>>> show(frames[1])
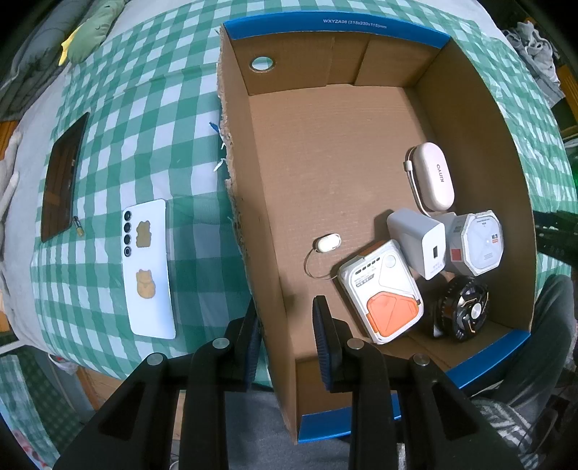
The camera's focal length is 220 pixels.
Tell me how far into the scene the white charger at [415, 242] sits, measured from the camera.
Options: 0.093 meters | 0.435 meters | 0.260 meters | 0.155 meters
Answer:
0.155 meters
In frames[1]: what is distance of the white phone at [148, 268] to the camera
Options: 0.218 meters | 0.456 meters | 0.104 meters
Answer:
0.218 meters
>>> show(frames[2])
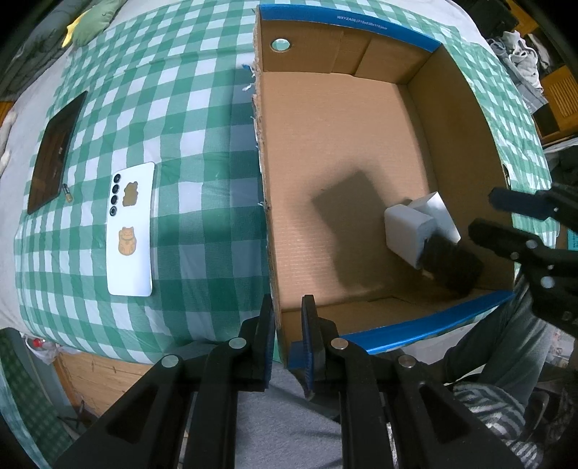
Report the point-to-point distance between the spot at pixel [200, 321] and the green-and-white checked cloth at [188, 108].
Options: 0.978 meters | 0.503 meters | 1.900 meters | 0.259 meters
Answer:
0.259 meters
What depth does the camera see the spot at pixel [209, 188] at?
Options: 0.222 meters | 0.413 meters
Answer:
0.222 meters
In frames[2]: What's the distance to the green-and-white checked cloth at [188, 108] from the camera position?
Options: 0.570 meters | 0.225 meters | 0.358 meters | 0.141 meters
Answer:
0.225 meters
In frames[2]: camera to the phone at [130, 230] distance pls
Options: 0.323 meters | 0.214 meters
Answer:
0.214 meters
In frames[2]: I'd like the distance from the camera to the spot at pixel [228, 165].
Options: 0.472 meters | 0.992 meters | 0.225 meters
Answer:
0.225 meters
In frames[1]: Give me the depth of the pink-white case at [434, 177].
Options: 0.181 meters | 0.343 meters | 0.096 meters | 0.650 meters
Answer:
0.181 meters
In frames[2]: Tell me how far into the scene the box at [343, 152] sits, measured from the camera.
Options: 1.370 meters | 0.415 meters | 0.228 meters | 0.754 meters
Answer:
0.228 meters
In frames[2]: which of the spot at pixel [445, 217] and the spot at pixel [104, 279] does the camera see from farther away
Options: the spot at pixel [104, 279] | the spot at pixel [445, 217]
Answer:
the spot at pixel [104, 279]
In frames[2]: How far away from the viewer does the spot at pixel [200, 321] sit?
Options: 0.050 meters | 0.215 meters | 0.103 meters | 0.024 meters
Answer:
0.215 meters
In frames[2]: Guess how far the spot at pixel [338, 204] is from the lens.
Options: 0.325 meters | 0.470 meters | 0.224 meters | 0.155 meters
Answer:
0.224 meters
